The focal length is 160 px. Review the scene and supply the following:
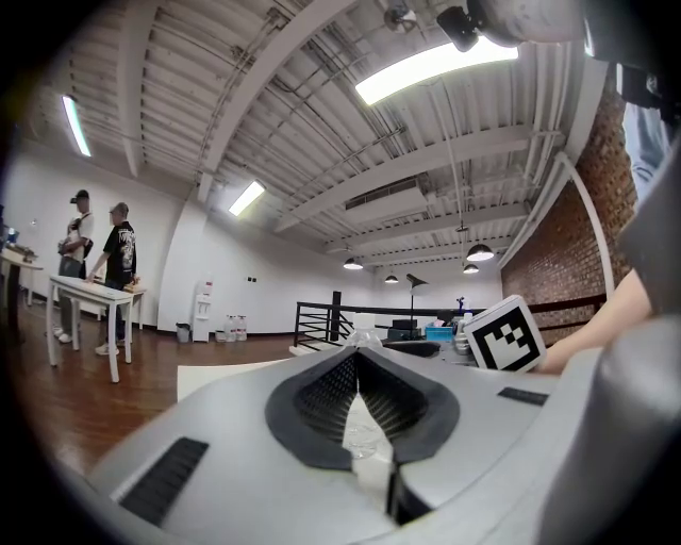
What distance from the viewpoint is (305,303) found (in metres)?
2.819

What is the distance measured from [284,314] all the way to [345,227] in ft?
9.130

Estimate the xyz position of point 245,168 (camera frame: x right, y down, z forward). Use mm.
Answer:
(-1746, -1602, 2076)

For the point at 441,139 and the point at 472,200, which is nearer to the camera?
the point at 441,139

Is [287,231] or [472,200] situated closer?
[472,200]

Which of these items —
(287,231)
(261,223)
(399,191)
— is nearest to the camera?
(399,191)

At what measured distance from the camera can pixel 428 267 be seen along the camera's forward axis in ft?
17.176

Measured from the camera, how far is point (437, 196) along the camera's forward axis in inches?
91.53

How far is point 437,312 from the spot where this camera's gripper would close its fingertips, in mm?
1459

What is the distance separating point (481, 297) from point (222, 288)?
6.913 metres

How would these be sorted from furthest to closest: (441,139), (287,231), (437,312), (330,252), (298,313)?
(330,252), (287,231), (298,313), (441,139), (437,312)

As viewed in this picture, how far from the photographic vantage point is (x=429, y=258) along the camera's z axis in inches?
193.74

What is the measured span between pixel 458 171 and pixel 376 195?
1362mm

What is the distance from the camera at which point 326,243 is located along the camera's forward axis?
16.939ft

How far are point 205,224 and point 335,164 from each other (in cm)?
279.6

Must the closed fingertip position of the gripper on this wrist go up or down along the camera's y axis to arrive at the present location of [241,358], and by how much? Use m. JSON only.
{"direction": "down", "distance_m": 1.305}

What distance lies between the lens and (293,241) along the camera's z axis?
4239mm

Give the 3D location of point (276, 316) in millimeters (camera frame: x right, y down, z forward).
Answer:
(-1917, 1240, 3693)

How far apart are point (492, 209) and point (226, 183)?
15.749ft

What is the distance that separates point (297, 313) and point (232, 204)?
2218mm

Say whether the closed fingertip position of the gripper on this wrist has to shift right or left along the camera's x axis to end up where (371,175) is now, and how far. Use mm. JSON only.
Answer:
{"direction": "right", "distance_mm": 270}

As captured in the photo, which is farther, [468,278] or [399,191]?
[468,278]

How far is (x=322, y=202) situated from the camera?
2754 mm

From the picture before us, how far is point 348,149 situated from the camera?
1.867 m

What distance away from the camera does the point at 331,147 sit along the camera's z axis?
6.024 ft

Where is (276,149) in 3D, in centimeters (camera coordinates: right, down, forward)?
(-107.0, -164.4, 181.6)

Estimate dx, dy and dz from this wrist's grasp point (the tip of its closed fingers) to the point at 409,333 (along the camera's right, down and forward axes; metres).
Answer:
(0.406, 0.438, 0.987)
